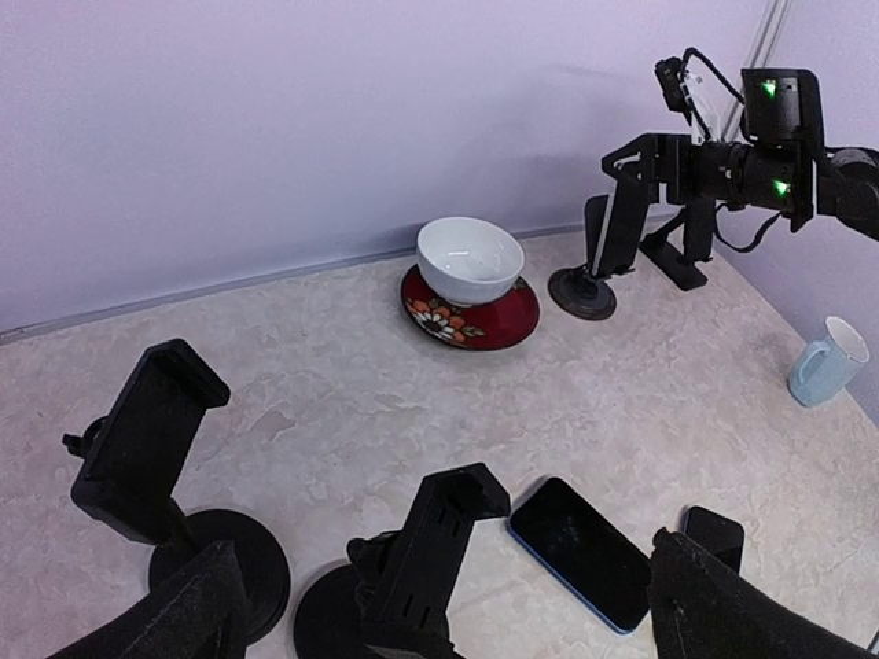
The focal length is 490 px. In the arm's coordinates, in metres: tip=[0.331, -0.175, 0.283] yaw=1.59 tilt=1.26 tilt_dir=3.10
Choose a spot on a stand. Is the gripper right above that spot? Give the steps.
Stand: at (379, 604)
Going straight down, the gripper lands at: (415, 620)
Offset right in the image ≈ -0.012 m
Offset up in the image ≈ 0.004 m
Image right, in the arm's axes = (cos(yaw), sin(yaw)) = (cos(1.59), sin(1.59)) = (-0.019, 1.000)
Image up, in the arm's axes = (-sin(yaw), cos(yaw)) = (-1.000, -0.019)
Move = offset right × image right + offset up × image up = -0.012 × (-0.019, 1.000) + 0.004 × (-1.000, -0.019) = (-0.004, -0.012) m
Target = tip + move = (0.331, -0.175) + (-0.004, -0.012) = (0.327, -0.187) m
Distance to move = √((-0.004)² + (-0.012)²) = 0.013 m
Lined up (within 0.02 m)? 0.013 < 0.02, so yes
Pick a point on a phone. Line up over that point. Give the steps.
Phone: at (578, 545)
Going straight down, the gripper lands at: (415, 620)
Offset right in the image ≈ 0.160 m
Offset up in the image ≈ 0.104 m
Image right, in the arm's axes = (cos(yaw), sin(yaw)) = (cos(1.59), sin(1.59)) = (-0.019, 1.000)
Image up, in the arm's axes = (-sin(yaw), cos(yaw)) = (-1.000, -0.019)
Move = offset right × image right + offset up × image up = 0.160 × (-0.019, 1.000) + 0.104 × (-1.000, -0.019) = (-0.107, 0.158) m
Target = tip + move = (0.331, -0.175) + (-0.107, 0.158) = (0.224, -0.017) m
Distance to move = √((-0.107)² + 0.158²) = 0.191 m
Lined up to begin with (within 0.02 m)? 0.191 ≥ 0.02, so no
